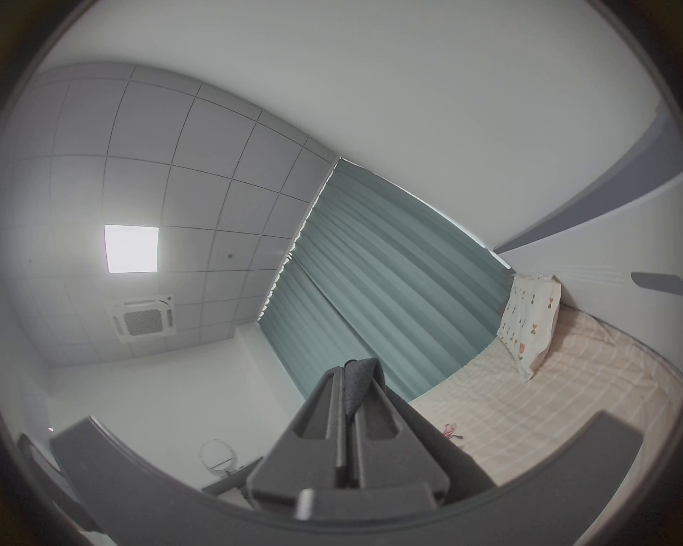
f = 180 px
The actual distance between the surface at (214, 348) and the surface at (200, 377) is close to two feet.
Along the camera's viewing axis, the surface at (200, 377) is eight feet out.
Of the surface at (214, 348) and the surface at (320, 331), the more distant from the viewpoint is the surface at (214, 348).
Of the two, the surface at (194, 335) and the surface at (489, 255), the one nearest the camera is the surface at (489, 255).
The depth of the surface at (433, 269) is five feet.
